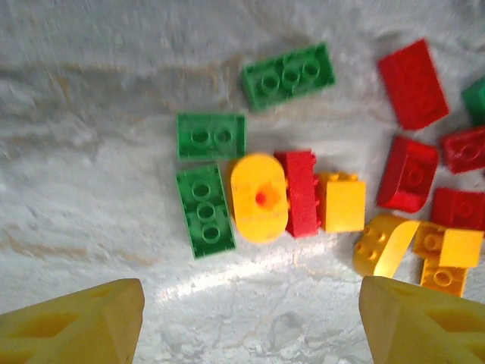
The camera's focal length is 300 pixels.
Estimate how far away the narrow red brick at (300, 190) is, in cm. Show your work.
Real size: about 6.3 cm
Edge pixels: (294, 151), (307, 236)
Size in the image = sqrt((307 - 294)^2 + (236 - 151)^2) = 86 px
Distance = focal length * real size / size in the image = 300 * 6.3 / 86 = 22.0 cm
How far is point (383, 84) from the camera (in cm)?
24.9
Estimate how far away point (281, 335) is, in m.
0.260
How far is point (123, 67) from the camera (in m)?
0.210
